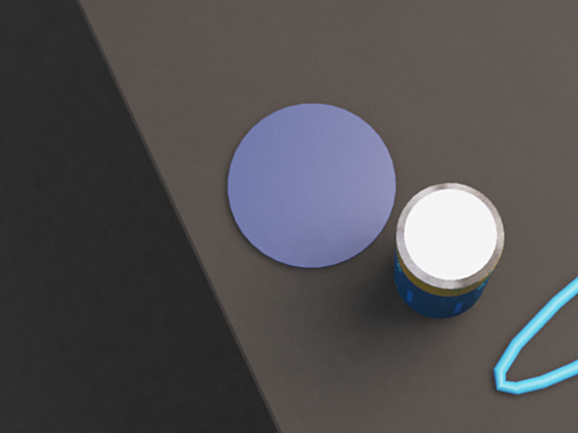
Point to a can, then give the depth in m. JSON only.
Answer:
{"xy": [446, 249], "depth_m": 0.771}

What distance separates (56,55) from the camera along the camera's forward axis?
5.283 ft

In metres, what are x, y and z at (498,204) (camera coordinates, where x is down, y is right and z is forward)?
(-0.007, 0.122, 0.909)

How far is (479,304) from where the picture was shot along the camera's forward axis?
89.9 cm

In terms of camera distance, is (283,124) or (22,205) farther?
(22,205)

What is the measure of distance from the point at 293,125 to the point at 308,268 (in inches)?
3.33

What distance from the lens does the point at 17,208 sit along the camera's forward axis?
1583 millimetres

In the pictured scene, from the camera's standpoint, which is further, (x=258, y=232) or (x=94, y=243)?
(x=94, y=243)

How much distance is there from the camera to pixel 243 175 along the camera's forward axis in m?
0.92

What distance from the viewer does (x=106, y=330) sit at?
5.102ft

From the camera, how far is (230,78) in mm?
932

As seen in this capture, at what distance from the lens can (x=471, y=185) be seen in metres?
0.91

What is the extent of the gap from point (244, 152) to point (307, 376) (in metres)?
0.14

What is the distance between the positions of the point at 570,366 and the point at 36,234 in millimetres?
810

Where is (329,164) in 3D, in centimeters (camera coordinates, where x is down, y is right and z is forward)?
(-3.0, 2.3, 91.5)

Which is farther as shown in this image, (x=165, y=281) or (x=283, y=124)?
(x=165, y=281)

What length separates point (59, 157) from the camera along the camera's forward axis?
1.59 meters

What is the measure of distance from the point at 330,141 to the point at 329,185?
0.03 metres
